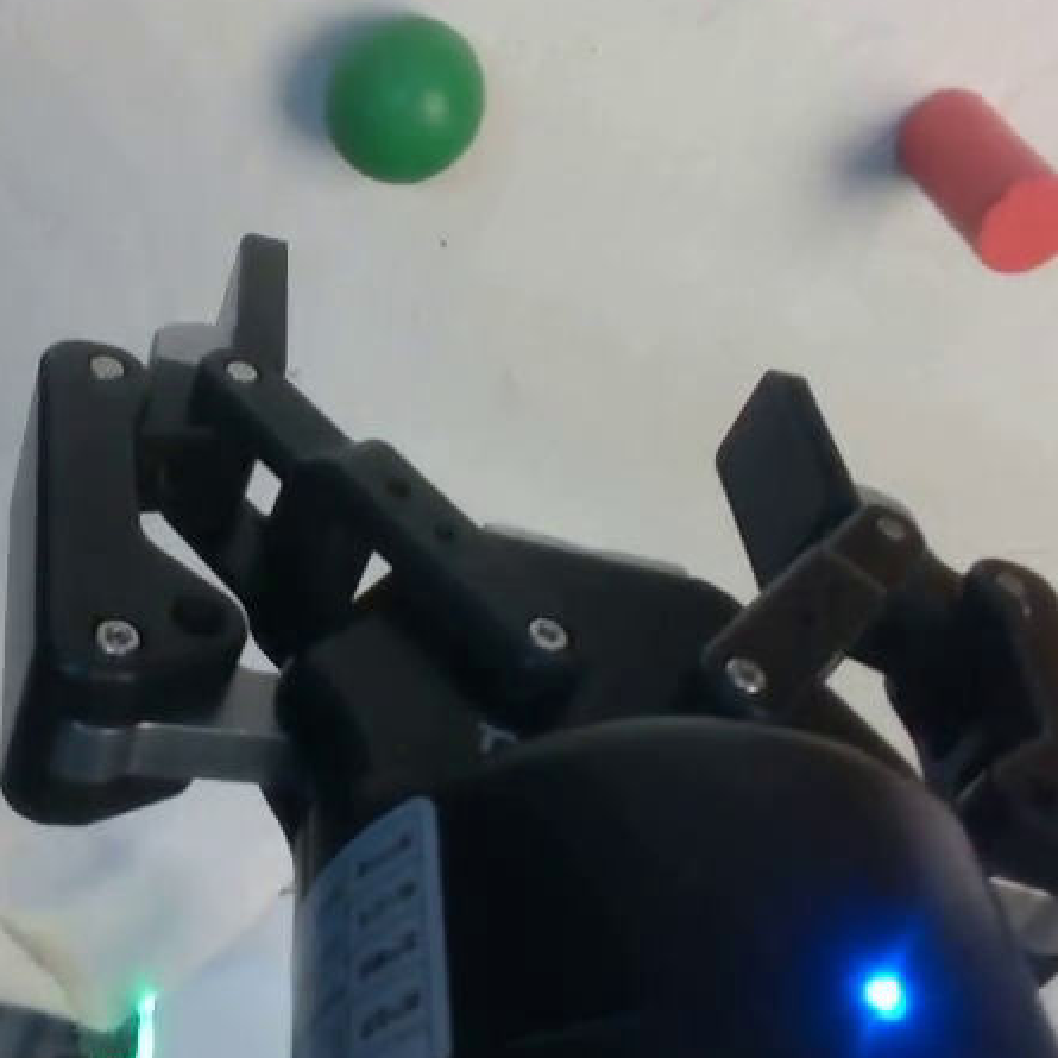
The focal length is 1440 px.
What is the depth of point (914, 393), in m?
0.502
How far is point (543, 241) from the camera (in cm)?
45.3
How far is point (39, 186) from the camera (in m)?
0.429
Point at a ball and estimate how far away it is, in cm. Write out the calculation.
Location: (405, 93)
Opposite edges: (329, 81), (481, 119)
Size in the image = √((481 − 329)² + (119 − 81)²) = 157 px
Real size ≈ 4.2 cm
Depth = focal length × real size / size in the image = 1440 × 4.2 / 157 = 38.5 cm
